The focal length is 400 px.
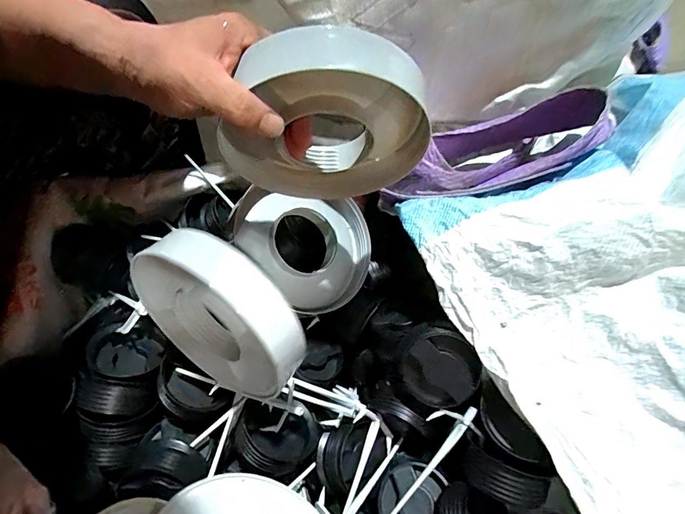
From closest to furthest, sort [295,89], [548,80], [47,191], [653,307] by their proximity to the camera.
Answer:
[295,89]
[653,307]
[548,80]
[47,191]

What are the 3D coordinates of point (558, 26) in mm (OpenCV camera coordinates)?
(208, -223, 391)

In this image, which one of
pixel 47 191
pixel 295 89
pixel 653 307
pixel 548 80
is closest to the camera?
pixel 295 89

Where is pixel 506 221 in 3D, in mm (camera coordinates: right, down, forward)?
(135, -29, 333)

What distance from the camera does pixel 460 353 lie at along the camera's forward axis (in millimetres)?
357

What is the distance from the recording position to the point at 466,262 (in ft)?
1.14

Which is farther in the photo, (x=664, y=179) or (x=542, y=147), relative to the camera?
(x=542, y=147)

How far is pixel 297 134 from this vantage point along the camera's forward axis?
288mm

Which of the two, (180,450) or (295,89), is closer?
(295,89)

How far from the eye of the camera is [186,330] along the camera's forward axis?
361 mm

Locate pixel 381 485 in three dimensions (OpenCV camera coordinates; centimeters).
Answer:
(3.7, 21.9, 38.7)

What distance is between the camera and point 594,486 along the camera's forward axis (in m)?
0.29

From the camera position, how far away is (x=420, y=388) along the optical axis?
0.37m

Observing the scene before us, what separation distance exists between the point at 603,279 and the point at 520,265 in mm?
64

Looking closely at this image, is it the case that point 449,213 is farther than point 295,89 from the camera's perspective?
Yes

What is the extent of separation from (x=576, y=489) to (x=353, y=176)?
30.5cm

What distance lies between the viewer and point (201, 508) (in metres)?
0.30

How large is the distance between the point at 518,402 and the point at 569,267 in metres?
0.12

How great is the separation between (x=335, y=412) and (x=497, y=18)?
1.341 feet

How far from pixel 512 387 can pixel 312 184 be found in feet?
0.82

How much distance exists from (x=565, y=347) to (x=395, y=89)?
0.25 metres

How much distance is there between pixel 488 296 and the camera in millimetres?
353

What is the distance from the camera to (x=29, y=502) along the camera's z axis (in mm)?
339
